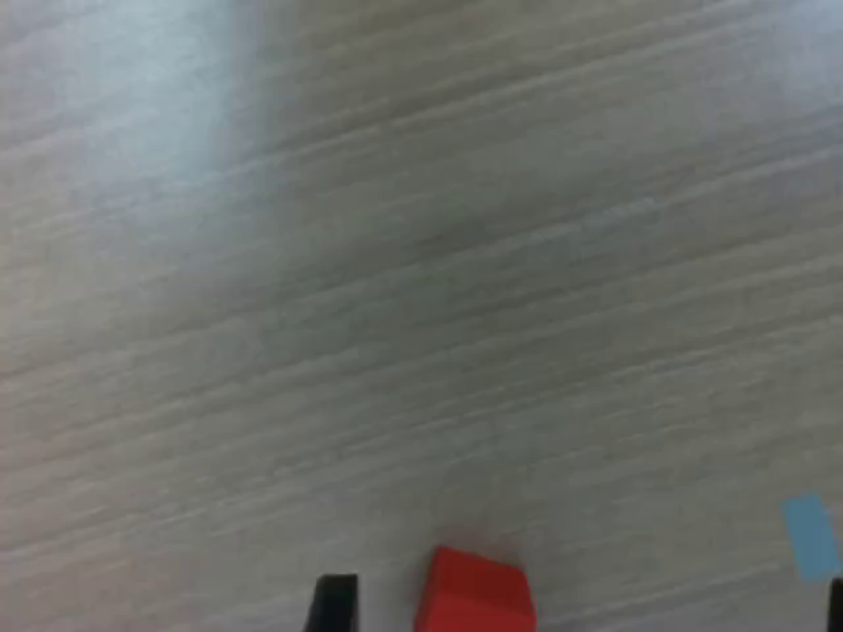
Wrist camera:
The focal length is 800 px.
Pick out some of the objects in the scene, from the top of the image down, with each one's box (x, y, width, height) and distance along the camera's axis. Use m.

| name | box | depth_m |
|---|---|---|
| blue tape piece | [784, 494, 58, 87] | 0.216 |
| red cube | [415, 546, 121, 86] | 0.197 |

